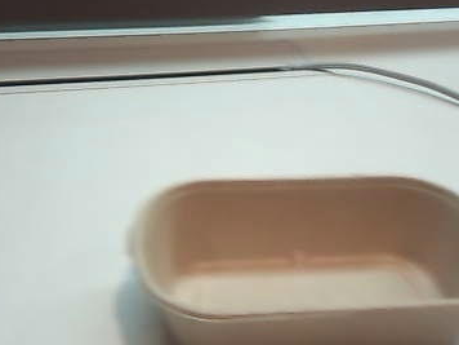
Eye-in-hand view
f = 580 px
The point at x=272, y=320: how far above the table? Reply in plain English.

It's 43 mm up.

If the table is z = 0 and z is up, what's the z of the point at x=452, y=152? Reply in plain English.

It's 0 mm up.

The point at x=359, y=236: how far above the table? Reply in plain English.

Its height is 17 mm.

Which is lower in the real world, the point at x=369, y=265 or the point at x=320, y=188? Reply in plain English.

It's the point at x=369, y=265.

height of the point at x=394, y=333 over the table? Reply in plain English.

It's 24 mm up.

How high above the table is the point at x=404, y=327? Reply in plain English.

Its height is 30 mm.

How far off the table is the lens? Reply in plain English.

It's 224 mm up.

